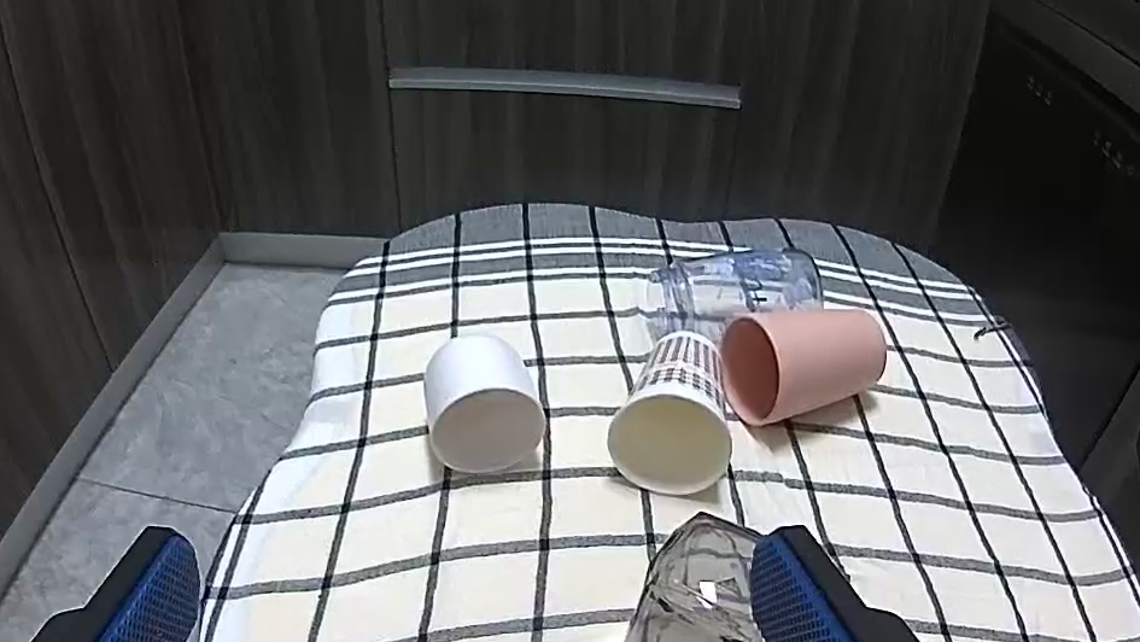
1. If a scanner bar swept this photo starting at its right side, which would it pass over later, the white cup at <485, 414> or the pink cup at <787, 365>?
The white cup.
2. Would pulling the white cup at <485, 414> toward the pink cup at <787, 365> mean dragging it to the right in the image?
Yes.
